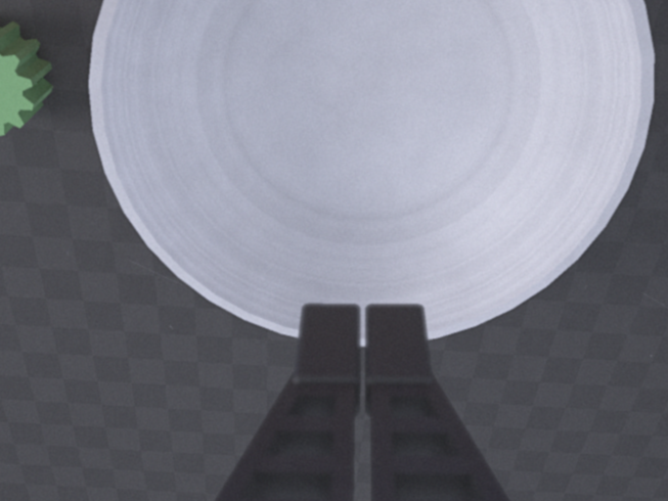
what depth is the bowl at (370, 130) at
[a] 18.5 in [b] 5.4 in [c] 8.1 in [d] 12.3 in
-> [c]
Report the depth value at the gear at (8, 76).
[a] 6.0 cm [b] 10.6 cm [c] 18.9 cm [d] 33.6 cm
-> [c]
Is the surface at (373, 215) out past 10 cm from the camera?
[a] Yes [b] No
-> [a]
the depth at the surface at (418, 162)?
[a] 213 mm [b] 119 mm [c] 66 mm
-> [a]
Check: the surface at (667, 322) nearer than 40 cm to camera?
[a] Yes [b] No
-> [a]
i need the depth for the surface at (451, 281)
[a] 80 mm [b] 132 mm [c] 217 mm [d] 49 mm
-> [c]
